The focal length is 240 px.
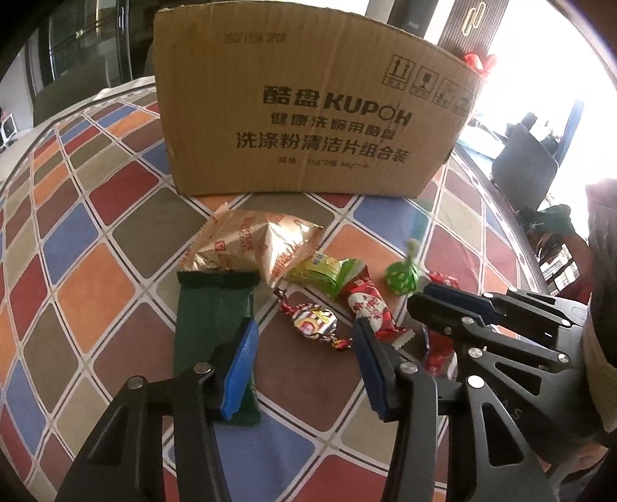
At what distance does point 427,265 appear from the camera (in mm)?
188

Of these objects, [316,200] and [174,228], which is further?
[316,200]

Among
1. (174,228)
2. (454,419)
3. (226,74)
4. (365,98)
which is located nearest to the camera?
(454,419)

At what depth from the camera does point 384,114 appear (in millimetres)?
132

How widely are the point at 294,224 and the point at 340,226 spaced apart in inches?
2.35

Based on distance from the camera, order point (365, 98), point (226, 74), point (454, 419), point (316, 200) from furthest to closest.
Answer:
1. point (316, 200)
2. point (365, 98)
3. point (226, 74)
4. point (454, 419)

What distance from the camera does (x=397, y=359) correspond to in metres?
0.082

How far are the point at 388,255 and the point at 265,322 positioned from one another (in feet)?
0.360

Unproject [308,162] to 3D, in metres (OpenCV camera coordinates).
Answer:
(0.002, -0.075, 0.167)

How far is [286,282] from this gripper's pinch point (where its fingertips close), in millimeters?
37

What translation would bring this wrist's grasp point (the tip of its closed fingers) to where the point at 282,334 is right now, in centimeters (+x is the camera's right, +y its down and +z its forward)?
(-1.4, 0.9, 0.9)

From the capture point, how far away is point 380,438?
0.114 m

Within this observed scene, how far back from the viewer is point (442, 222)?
222 millimetres

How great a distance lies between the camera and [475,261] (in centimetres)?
20.5

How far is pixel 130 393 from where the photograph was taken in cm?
5.5

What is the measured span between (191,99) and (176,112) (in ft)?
0.043

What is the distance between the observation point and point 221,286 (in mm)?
136

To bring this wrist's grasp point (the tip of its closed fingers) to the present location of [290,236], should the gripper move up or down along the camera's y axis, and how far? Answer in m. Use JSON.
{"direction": "up", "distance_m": 0.050}

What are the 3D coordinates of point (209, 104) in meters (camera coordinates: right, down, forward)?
(-0.057, -0.093, 0.109)

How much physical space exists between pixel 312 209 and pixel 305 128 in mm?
72

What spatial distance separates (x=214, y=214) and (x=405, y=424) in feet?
0.539

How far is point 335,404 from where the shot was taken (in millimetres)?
123

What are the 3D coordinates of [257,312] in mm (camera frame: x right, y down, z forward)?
(-30, 31, 143)

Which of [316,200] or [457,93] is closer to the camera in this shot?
[457,93]

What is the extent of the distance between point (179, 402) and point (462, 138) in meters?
2.925

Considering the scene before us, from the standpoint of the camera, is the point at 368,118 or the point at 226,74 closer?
the point at 226,74

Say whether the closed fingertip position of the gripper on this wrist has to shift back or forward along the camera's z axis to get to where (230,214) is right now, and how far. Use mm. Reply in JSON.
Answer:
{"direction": "forward", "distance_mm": 25}
